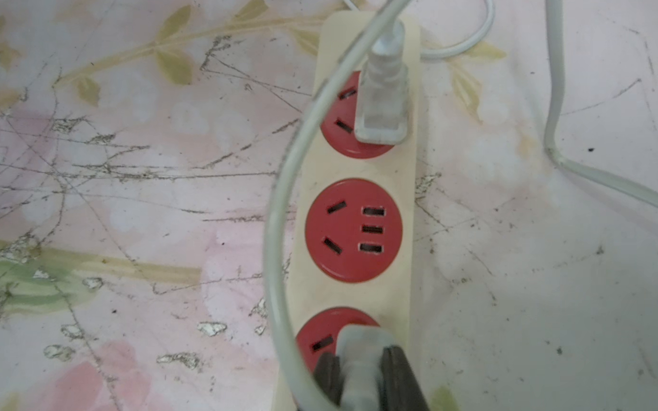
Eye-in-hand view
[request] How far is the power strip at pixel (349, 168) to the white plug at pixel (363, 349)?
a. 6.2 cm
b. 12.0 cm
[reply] a. 6.2 cm
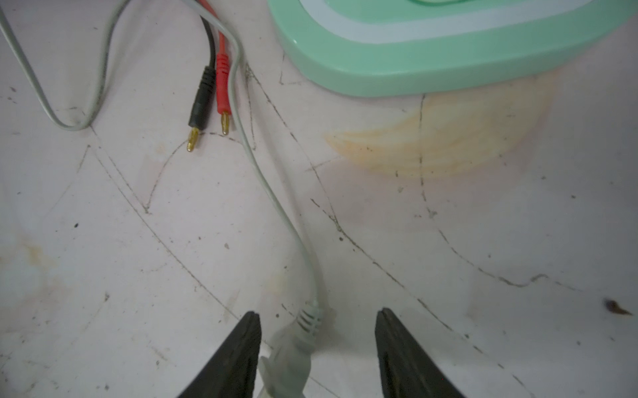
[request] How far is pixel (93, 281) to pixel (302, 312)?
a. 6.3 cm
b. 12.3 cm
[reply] b. 12.3 cm
